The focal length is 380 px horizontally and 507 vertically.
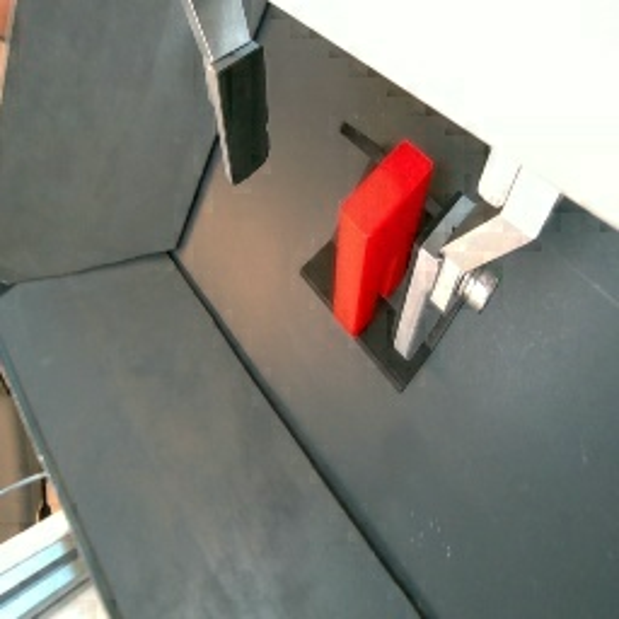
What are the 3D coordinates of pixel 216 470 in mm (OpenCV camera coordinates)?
(-88, 123, 384)

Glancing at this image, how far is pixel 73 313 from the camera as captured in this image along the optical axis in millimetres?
457

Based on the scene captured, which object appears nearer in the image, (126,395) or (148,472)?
(148,472)

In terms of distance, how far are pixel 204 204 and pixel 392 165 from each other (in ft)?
0.91

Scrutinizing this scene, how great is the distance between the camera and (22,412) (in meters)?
0.42

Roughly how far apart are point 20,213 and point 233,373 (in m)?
0.29

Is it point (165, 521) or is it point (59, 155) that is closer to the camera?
point (165, 521)

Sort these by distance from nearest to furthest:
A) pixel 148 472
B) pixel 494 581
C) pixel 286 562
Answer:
pixel 494 581, pixel 286 562, pixel 148 472

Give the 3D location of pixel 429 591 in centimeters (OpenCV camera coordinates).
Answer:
(11.5, 19.2, 33.9)

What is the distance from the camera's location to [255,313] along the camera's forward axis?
42.2cm

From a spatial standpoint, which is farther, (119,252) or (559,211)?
(119,252)

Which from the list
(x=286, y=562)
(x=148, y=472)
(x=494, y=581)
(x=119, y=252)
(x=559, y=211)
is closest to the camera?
(x=559, y=211)

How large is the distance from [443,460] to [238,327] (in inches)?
9.48

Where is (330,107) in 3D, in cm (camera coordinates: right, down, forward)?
(2.6, -14.3, 35.6)

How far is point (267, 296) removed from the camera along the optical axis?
1.349 feet

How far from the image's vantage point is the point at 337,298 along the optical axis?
0.944 ft

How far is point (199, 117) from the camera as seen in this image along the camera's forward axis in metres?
0.41

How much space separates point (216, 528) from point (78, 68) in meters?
0.38

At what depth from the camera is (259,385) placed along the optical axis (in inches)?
16.79

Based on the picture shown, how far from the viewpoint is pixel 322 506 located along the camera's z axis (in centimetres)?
36.9

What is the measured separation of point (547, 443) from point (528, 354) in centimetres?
5.2

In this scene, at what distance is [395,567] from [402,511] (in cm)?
4.4

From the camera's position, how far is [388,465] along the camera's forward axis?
0.35 metres
